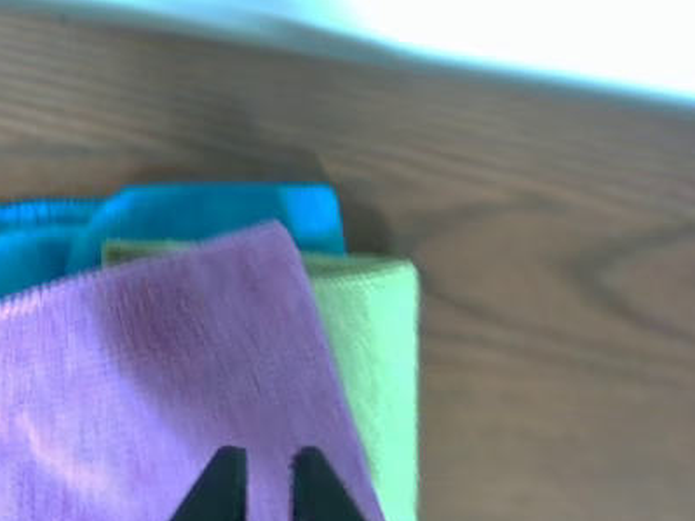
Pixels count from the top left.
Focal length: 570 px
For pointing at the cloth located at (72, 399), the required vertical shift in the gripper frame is down.
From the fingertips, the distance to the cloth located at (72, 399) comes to 10.5 cm.
